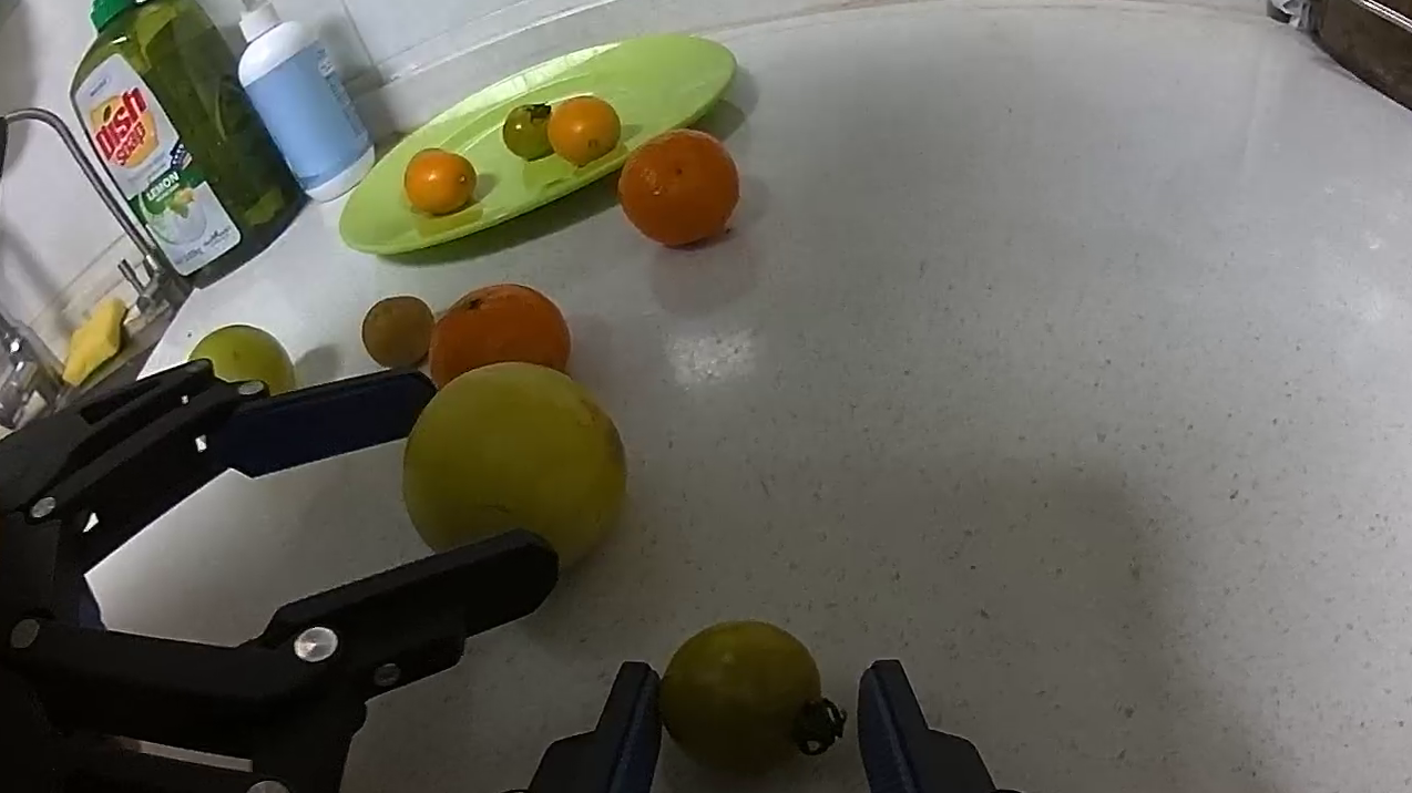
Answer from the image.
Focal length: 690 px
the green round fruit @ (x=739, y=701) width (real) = 3 centimeters
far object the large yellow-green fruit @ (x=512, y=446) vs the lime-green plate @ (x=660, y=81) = The lime-green plate
